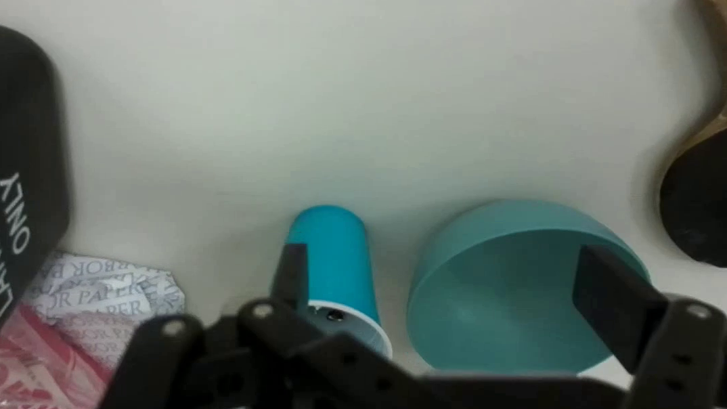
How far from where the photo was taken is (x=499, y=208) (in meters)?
0.360

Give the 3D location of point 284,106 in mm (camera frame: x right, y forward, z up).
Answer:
(-55, 341, 67)

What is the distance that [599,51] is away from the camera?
31.8 cm

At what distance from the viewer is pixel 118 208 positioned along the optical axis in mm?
392

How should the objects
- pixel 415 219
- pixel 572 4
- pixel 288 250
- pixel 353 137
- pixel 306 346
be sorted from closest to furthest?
pixel 306 346 < pixel 288 250 < pixel 572 4 < pixel 353 137 < pixel 415 219

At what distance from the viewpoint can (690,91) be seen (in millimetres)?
334

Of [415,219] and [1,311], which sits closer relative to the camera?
[1,311]

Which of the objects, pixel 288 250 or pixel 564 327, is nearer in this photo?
pixel 288 250

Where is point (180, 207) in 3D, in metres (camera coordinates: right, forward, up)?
(-0.146, 0.391, -0.002)

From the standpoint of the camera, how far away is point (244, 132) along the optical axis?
352 mm

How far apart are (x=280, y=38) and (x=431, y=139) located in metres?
0.124

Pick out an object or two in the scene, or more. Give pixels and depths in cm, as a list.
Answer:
- blue cup [333, 256]: 32.9 cm
- blue bowl [506, 301]: 44.1 cm
- counter [235, 112]: 34.3 cm
- bag [25, 375]: 37.0 cm

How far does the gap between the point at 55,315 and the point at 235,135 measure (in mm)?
215

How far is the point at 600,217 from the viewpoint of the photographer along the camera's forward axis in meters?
0.394

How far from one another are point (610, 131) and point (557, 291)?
0.147 meters

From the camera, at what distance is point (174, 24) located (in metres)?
0.309

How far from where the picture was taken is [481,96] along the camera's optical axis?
0.336m

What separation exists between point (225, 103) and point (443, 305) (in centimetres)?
24.2
